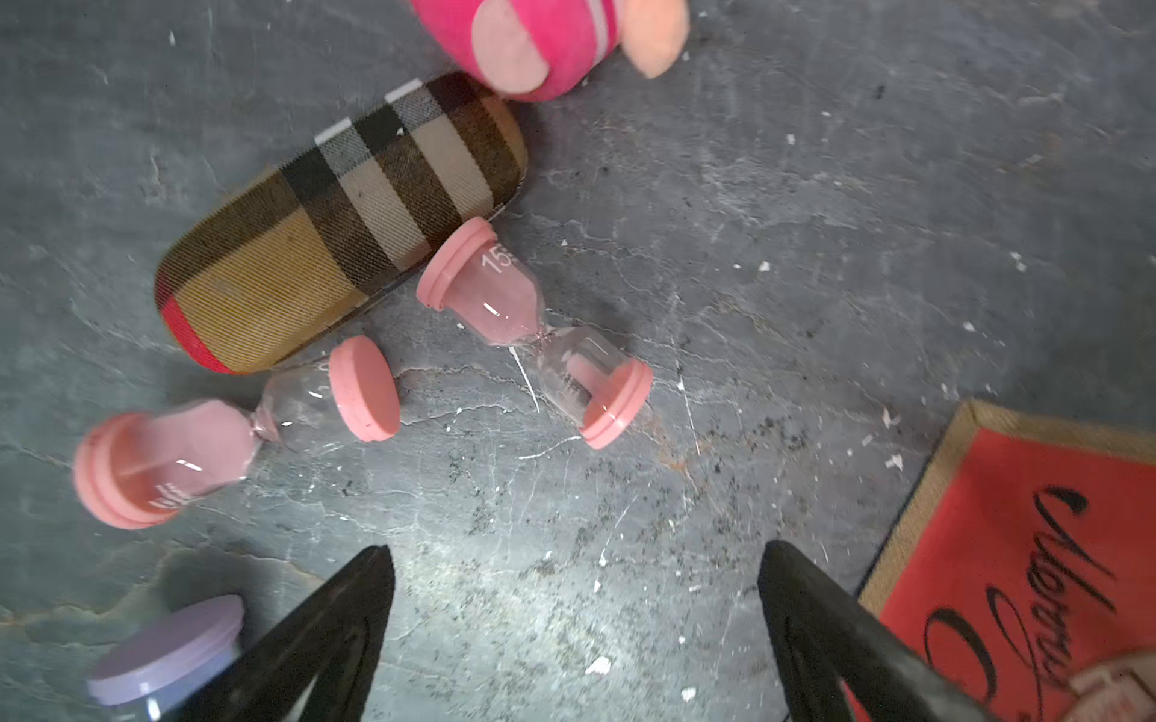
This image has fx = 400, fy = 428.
Query: From the plaid case at (319,239), how far is the pink hourglass at (596,382)? (in cm) Number only.
Result: 12.4
Query: How long is the plaid case at (319,239) from one end to the other? (in cm) Number only.
Result: 15.5
